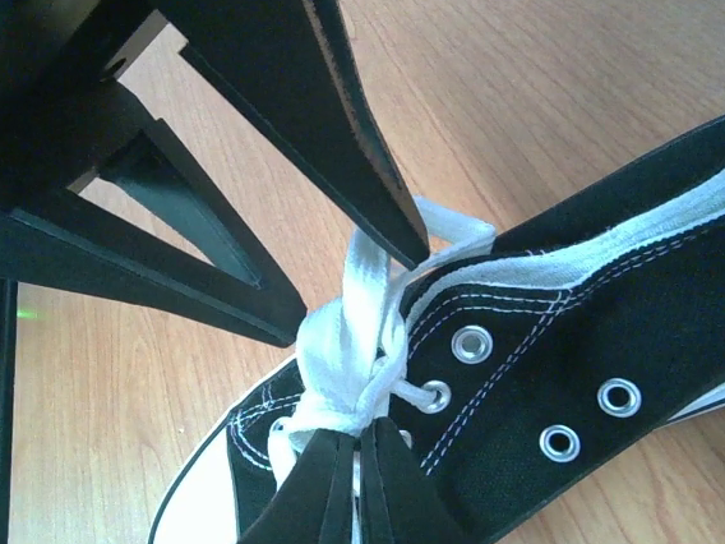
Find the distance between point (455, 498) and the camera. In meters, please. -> around 0.128 m
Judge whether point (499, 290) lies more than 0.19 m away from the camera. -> no
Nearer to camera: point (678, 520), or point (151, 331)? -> point (678, 520)
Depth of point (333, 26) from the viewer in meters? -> around 0.101 m
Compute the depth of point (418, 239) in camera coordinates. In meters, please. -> around 0.104 m
